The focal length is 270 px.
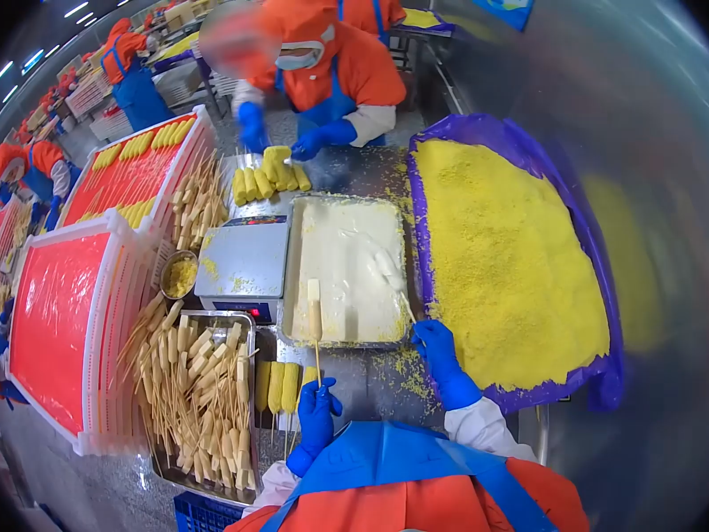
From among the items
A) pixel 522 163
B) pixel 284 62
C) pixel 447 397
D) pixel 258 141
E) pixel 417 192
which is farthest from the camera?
pixel 522 163

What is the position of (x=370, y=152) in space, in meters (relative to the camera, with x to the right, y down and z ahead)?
(0.056, -0.396, 0.896)

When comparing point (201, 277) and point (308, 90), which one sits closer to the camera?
point (201, 277)

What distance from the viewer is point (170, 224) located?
0.692m

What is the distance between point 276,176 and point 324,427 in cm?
70.7

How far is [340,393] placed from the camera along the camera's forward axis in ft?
1.966

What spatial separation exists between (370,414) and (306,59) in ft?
2.802

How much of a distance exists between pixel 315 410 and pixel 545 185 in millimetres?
1045

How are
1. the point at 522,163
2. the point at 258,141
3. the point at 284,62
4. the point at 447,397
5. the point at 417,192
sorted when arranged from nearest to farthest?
the point at 447,397
the point at 284,62
the point at 258,141
the point at 417,192
the point at 522,163

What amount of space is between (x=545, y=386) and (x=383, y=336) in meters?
0.460

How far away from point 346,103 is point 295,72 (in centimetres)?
18.0

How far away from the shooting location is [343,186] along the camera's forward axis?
84.6cm

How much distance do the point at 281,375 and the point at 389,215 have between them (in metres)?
0.487

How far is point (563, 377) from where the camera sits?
54.3 centimetres

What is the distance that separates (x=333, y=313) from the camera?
0.608 meters

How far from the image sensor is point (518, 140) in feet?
2.833

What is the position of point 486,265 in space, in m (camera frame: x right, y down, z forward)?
(0.336, -0.002, 0.639)

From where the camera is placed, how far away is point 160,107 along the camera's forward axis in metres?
1.688

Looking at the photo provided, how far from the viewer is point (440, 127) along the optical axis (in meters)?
0.795

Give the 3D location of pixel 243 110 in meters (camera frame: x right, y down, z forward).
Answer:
(-0.342, -0.479, 0.688)

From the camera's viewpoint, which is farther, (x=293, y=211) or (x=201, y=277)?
(x=293, y=211)

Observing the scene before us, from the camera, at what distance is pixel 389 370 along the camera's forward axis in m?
0.621
